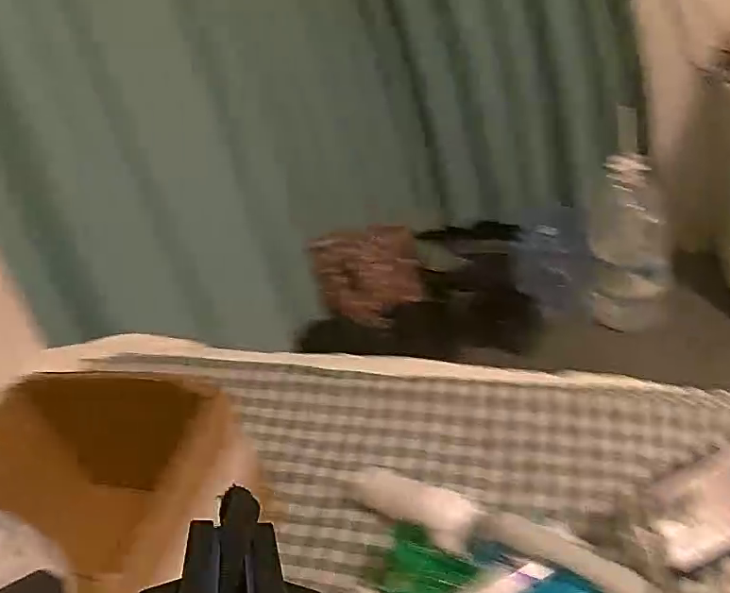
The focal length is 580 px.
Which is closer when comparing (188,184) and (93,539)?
(93,539)

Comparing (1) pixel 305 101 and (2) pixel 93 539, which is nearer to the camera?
(2) pixel 93 539

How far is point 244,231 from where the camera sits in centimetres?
118.1

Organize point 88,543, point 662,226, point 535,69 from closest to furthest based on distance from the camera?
1. point 88,543
2. point 662,226
3. point 535,69

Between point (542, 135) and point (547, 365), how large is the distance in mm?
817

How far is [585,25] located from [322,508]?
1.681 metres

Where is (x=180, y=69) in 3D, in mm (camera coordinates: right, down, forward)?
(-324, -441, 1009)

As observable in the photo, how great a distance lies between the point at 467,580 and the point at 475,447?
12.9cm

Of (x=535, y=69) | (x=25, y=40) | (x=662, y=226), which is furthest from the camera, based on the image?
(x=535, y=69)

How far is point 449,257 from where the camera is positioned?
6.041 feet

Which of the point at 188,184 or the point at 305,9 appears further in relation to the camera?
the point at 305,9

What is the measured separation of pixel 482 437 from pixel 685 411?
174 millimetres

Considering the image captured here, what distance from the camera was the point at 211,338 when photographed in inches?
42.59

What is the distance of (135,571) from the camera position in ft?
0.813

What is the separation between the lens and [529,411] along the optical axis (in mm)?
456

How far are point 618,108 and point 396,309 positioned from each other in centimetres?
96.7

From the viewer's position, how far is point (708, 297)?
147.8cm

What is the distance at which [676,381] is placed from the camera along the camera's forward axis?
4.127 ft

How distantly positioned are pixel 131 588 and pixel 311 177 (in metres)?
1.330

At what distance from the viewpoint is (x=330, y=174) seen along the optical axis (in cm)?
158.3

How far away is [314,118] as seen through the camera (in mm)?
1508

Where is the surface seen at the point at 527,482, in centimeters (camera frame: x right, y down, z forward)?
(12.5, 13.1, 40.6)

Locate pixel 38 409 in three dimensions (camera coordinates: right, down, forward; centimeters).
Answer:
(-27.1, 9.0, 42.4)
